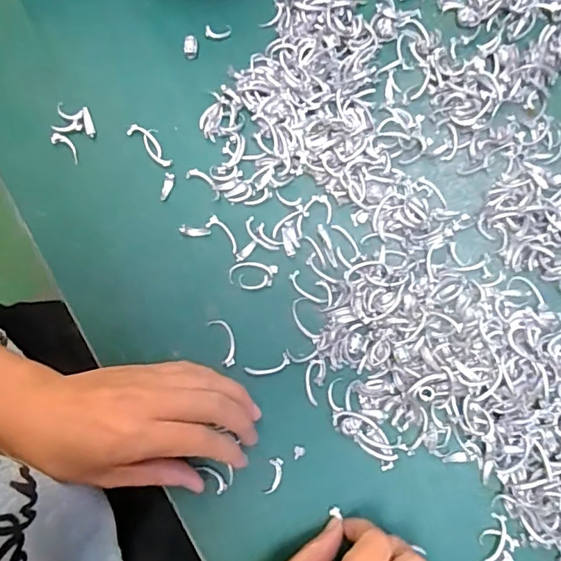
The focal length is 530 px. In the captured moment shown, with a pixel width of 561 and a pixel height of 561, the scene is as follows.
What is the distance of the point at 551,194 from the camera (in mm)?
381

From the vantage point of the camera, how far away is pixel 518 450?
337mm

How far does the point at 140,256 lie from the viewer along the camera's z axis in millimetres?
356

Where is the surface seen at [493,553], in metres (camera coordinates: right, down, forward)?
(0.129, 0.167, 0.334)

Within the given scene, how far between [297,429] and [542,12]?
14.12 inches

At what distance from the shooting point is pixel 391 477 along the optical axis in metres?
0.338

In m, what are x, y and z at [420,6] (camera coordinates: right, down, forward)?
(0.106, -0.209, 0.407)

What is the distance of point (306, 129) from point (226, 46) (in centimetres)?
9.3

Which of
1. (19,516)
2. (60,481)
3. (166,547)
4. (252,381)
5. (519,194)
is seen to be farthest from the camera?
(166,547)

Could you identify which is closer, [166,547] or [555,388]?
[555,388]

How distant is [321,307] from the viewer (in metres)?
0.358

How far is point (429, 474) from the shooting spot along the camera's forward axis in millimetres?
341

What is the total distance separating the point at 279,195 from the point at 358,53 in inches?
4.91

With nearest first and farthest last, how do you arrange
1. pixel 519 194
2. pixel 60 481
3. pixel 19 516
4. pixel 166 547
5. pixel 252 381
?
1. pixel 19 516
2. pixel 60 481
3. pixel 252 381
4. pixel 519 194
5. pixel 166 547

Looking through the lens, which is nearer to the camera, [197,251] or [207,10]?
[197,251]

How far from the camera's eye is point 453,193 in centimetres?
38.3

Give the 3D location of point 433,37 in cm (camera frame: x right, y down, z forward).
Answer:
(11.4, -18.3, 40.2)

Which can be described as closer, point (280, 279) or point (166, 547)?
point (280, 279)

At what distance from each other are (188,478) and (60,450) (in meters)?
0.076

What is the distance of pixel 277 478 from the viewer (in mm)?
334

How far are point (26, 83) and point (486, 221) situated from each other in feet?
1.126

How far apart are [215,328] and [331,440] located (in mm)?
103

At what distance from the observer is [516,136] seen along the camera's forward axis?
391mm
